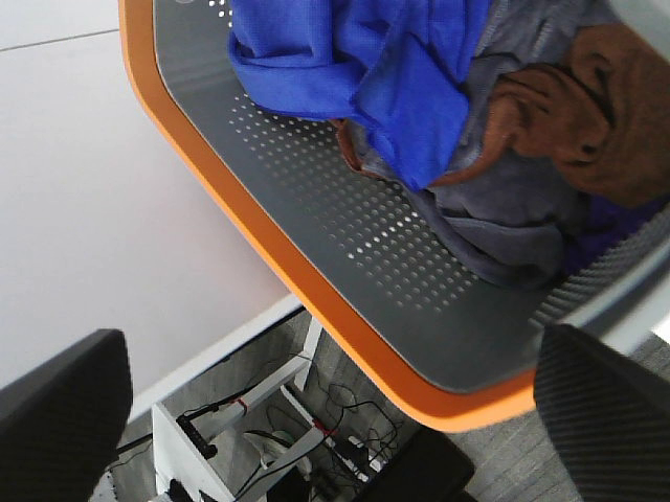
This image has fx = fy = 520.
Operator: To slide the grey cloth located at (503, 220) away from the centre of the photo, which side of it should I push, left or right?
Robot: Left.
Operator: Which image half, left or right, should the arm drop a lid in so it is on the other side from the part of the grey cloth located at (503, 220)?
Robot: Left.
